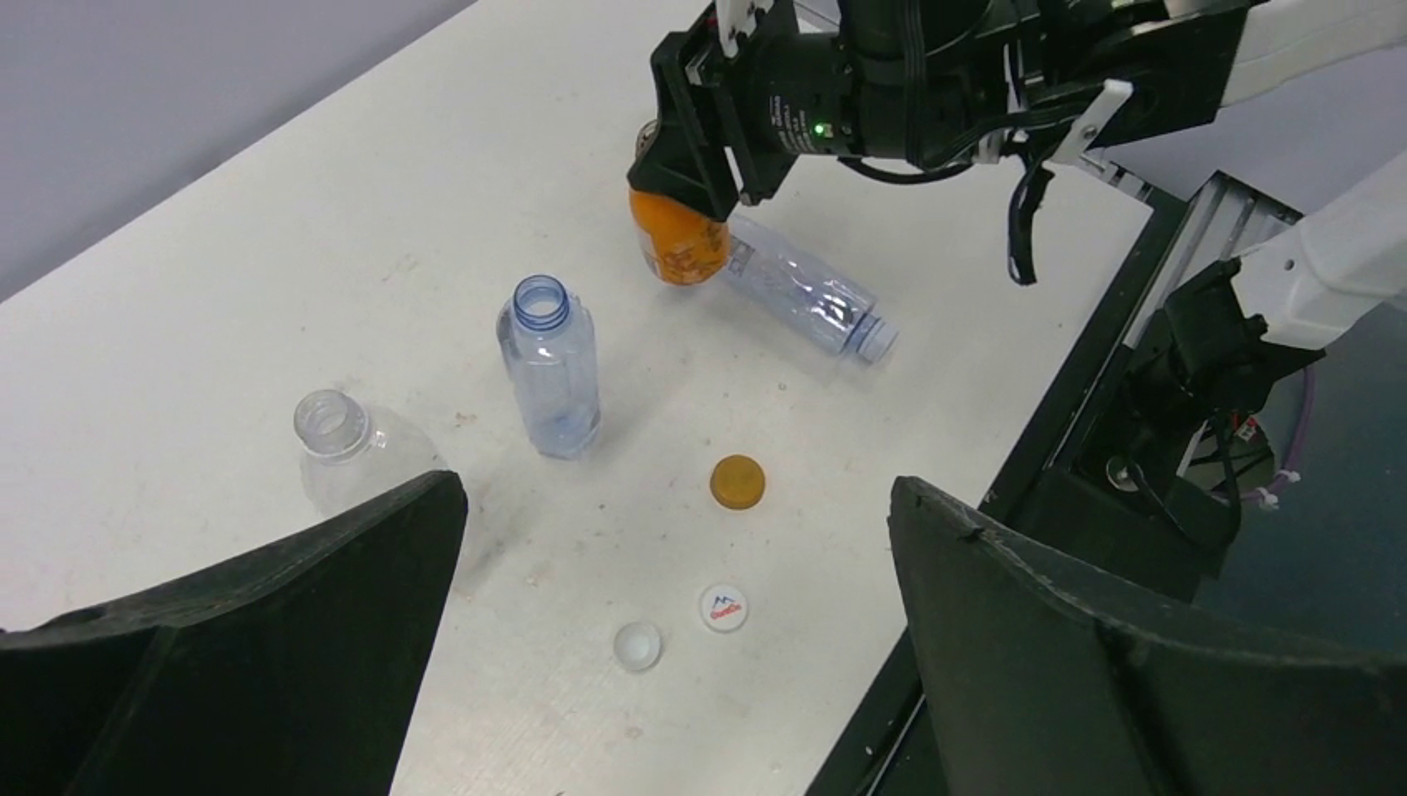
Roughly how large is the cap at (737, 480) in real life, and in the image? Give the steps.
True size ≈ 4.1 cm
Edges: (737, 455), (737, 509)
Size in pixels = 509 - 455 = 54 px
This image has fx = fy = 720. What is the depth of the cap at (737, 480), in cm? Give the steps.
Distance = focal length * true size / size in pixels = 720 * 4.1 / 54 = 54.7 cm
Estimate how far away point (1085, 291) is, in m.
0.652
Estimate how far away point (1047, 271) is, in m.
0.659
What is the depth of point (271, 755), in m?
0.084
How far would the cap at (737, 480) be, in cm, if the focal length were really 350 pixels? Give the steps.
Distance = focal length * true size / size in pixels = 350 * 4.1 / 54 = 26.6 cm
